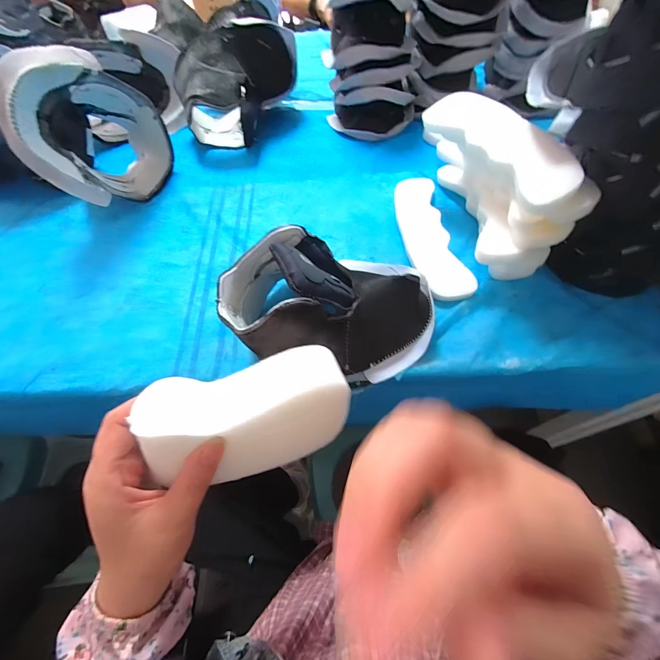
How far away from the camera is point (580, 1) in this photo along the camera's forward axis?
563mm

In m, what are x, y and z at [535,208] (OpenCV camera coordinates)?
(0.243, -0.144, 0.379)

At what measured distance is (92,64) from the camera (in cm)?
45.8

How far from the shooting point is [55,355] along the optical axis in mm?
451

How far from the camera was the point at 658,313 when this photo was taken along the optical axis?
0.436 meters

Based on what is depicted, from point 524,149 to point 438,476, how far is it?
461 millimetres

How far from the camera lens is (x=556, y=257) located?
1.556ft

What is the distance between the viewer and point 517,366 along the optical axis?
0.421 meters

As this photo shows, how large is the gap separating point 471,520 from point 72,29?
184.0cm

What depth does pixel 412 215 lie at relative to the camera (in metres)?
0.536

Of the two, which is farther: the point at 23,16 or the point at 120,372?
the point at 23,16

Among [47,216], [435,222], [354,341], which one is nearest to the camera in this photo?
[354,341]

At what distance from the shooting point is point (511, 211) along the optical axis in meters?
0.423

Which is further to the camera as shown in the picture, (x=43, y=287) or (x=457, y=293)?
(x=43, y=287)

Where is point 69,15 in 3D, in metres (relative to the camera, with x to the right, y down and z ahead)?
(-0.928, -1.121, 1.140)

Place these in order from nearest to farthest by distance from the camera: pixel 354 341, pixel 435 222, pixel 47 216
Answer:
1. pixel 354 341
2. pixel 435 222
3. pixel 47 216

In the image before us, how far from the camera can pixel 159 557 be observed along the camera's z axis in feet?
0.622

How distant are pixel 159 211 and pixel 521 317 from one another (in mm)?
637

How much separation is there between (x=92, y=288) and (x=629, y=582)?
0.664 metres

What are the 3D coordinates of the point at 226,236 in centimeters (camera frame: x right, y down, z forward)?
(-17.9, -16.1, 55.3)

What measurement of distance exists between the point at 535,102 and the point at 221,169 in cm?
53.9

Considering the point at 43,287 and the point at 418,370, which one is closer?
the point at 418,370

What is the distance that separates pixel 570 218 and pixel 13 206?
94.7cm
